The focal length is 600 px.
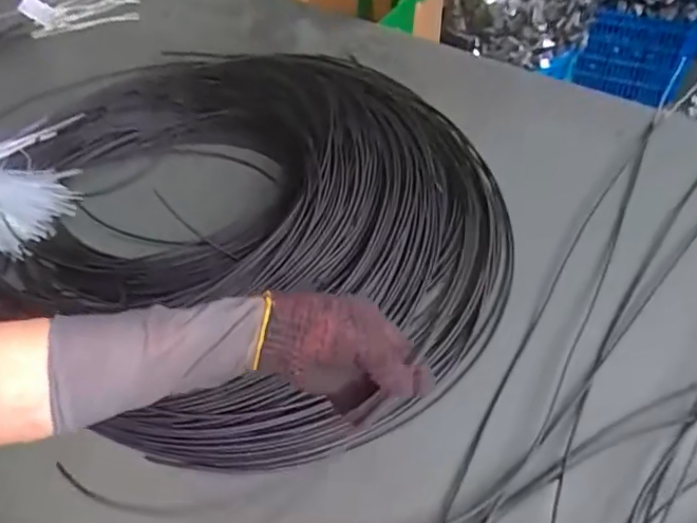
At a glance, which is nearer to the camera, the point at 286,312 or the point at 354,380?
the point at 286,312

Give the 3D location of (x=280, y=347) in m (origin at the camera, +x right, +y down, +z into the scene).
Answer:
(-0.051, 0.064, 0.450)

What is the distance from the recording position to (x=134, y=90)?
37.56 inches

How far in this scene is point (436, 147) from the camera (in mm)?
792

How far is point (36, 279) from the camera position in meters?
0.72

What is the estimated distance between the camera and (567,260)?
0.71 metres

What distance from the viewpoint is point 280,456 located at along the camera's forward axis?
1.857ft

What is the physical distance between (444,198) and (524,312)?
18.1 centimetres

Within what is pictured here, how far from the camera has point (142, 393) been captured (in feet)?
1.40

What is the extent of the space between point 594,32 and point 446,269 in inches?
54.48

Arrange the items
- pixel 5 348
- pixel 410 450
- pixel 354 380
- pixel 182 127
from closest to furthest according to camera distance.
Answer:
pixel 5 348
pixel 354 380
pixel 410 450
pixel 182 127

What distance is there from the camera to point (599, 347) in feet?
2.09

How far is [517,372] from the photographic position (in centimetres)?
62.2

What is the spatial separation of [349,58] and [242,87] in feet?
0.64

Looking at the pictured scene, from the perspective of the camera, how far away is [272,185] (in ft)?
2.73

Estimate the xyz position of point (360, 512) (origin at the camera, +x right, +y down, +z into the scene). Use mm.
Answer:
(10, 217, 520)

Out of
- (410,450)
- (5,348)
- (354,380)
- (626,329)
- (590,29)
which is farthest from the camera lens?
(590,29)

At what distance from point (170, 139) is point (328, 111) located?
10.05 inches

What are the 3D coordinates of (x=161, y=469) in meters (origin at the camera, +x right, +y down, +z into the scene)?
(-0.180, 0.199, 0.570)

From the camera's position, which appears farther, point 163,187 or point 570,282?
point 163,187

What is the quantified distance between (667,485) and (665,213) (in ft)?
1.19

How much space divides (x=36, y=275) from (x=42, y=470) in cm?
26.1

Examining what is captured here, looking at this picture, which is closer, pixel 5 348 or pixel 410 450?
pixel 5 348
